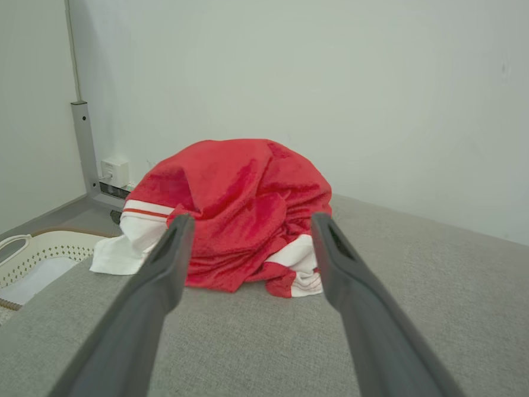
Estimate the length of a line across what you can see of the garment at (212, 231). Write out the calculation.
Actual span: about 14.2 cm
Opposite edges: (206, 287), (223, 140)
Span in pixels = sqrt((223 - 206)^2 + (287 - 140)^2) = 148 px
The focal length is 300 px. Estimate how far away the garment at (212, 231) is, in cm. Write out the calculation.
Depth = focal length * actual span / span in pixels = 300 * 14.2 / 148 = 28.8 cm
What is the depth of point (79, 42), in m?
0.90
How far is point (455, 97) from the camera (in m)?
0.59
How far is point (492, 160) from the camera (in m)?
0.60
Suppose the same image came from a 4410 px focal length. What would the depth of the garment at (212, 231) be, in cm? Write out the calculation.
Depth = focal length * actual span / span in pixels = 4410 * 14.2 / 148 = 423.1 cm
